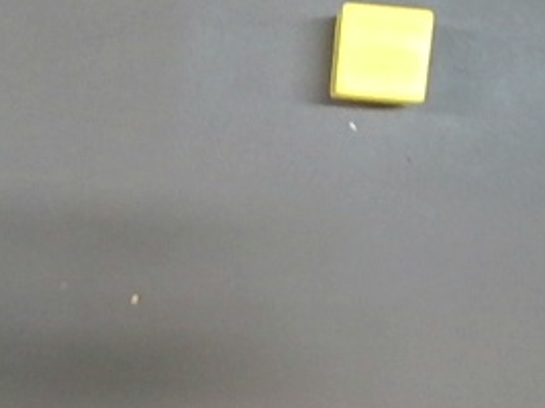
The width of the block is 5.6 centimeters.
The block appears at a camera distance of 43.1 centimeters.
